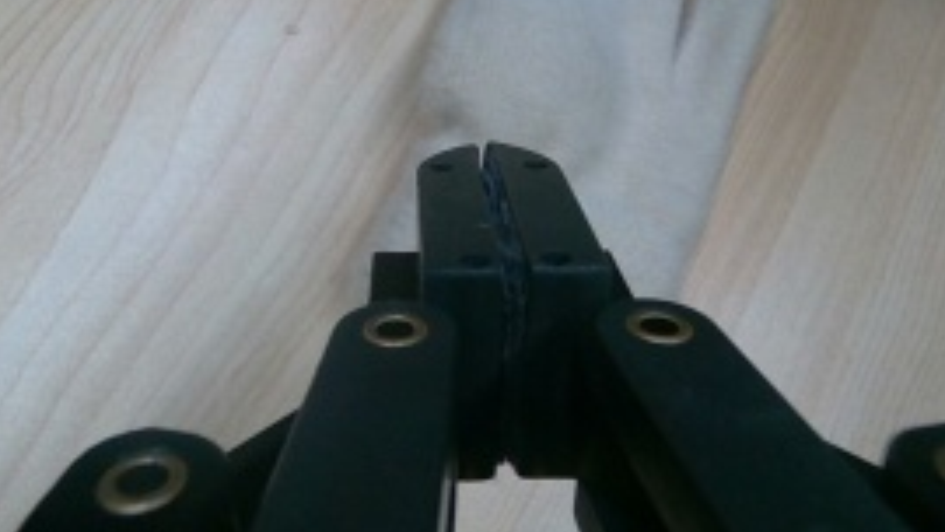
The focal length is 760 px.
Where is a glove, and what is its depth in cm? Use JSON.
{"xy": [586, 68], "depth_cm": 20.0}
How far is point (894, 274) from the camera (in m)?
0.22
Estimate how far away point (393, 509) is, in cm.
5.5
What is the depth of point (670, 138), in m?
0.22
